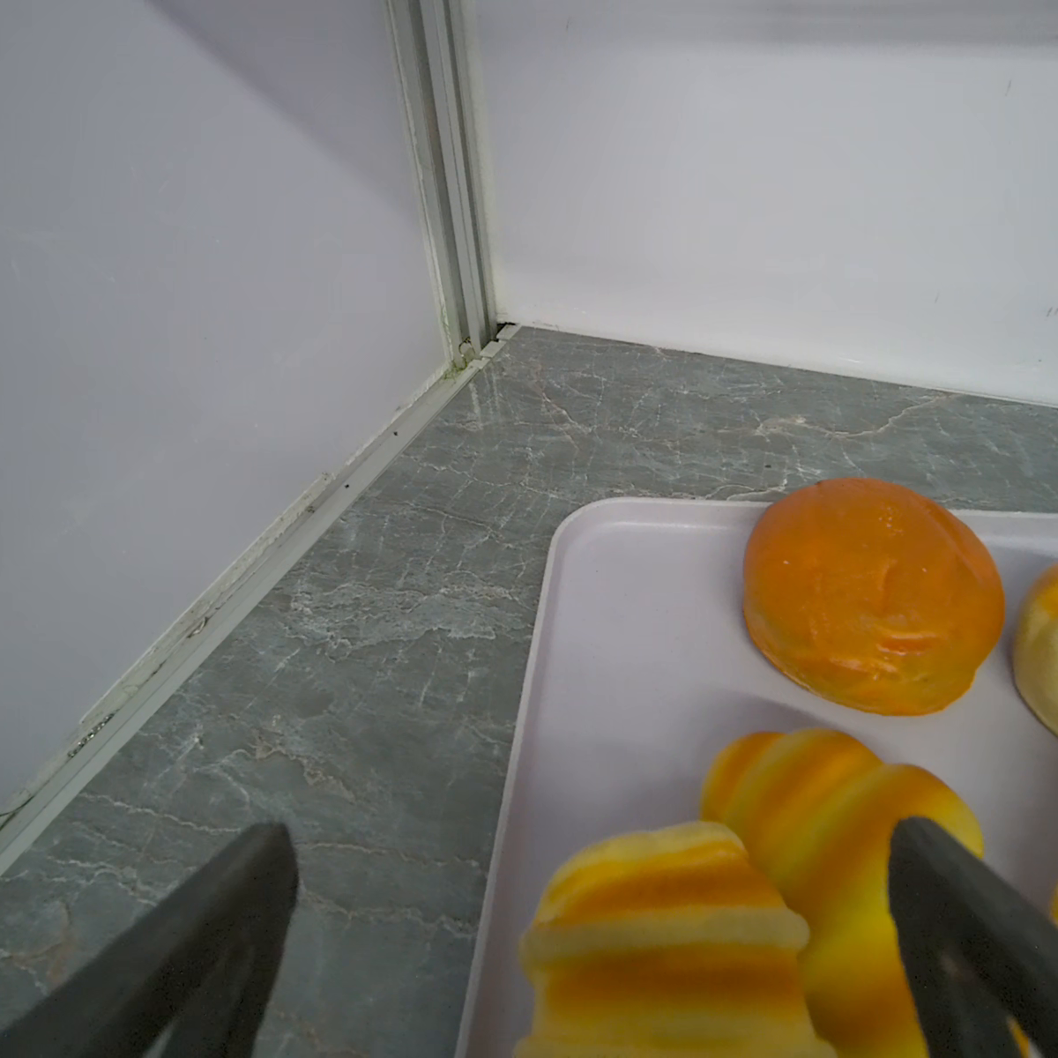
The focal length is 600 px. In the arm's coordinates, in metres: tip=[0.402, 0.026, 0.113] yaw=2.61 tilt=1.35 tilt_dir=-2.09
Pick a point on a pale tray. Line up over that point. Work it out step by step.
Pale tray: at (636, 641)
Where the gripper would land: (579, 973)
Offset right in the picture ≈ 0.023 m
Offset up in the picture ≈ 0.119 m
Picture right, in the arm's axes = (cos(yaw), sin(yaw)) = (cos(2.61), sin(2.61)) = (-0.862, 0.507)
Picture up, in the arm's axes = (-sin(yaw), cos(yaw)) = (-0.507, -0.862)
Move = offset right * picture right + offset up * picture up = 0.023 * (-0.862, 0.507) + 0.119 * (-0.507, -0.862) = (-0.080, -0.091) m
New position = tip + move = (0.402, 0.026) + (-0.080, -0.091) = (0.322, -0.065) m
Length of the move = sqrt((-0.080)^2 + (-0.091)^2) = 0.121 m
Lined up before moving (within 0.02 m)? 0.121 >= 0.02, so no
